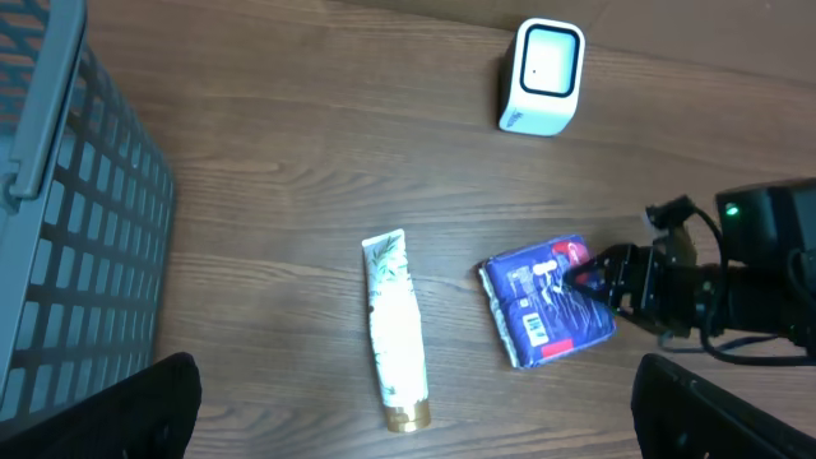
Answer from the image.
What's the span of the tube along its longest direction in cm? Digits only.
21.3
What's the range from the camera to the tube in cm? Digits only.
44.5
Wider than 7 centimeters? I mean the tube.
no
